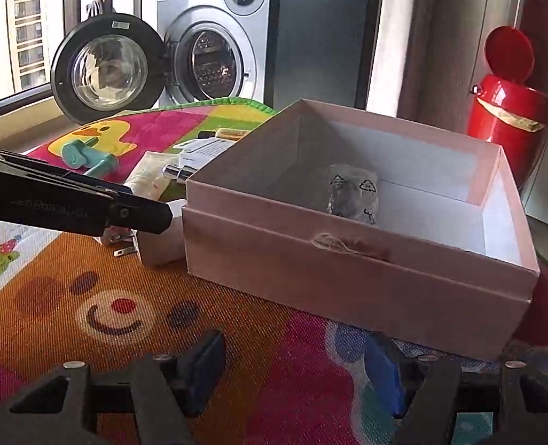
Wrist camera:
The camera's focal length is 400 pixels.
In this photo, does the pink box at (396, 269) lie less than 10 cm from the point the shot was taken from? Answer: No
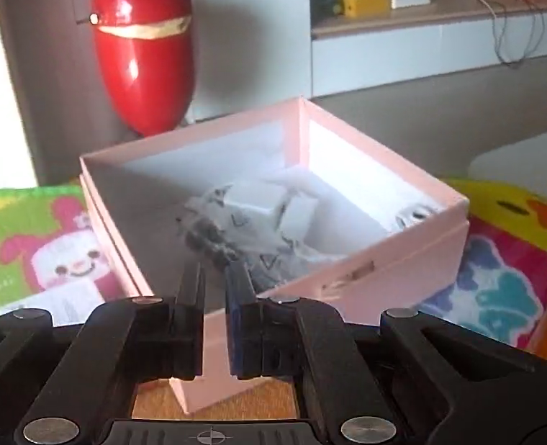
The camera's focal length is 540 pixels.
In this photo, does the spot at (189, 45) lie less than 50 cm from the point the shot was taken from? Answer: No
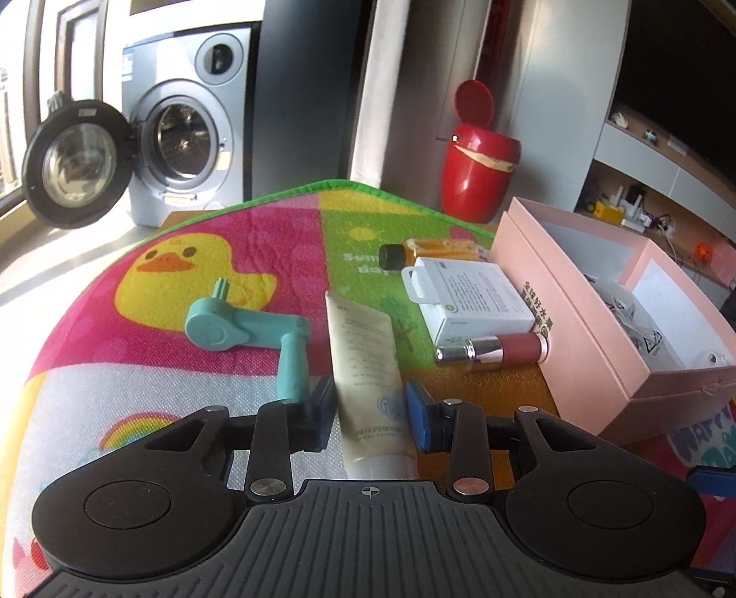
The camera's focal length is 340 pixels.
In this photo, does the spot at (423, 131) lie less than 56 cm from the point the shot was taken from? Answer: No
